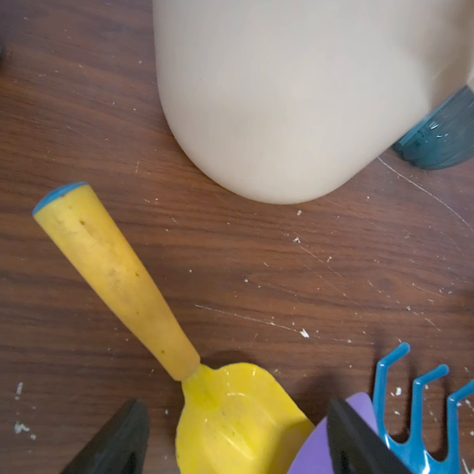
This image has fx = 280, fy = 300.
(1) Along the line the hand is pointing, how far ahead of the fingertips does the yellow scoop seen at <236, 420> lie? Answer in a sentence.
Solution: The approach depth from the fingertips to the yellow scoop seen at <236, 420> is about 3.6 centimeters.
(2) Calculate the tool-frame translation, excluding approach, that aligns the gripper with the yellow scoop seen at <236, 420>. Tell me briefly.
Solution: Move 0.1 centimeters to the right and 6.5 centimeters down.
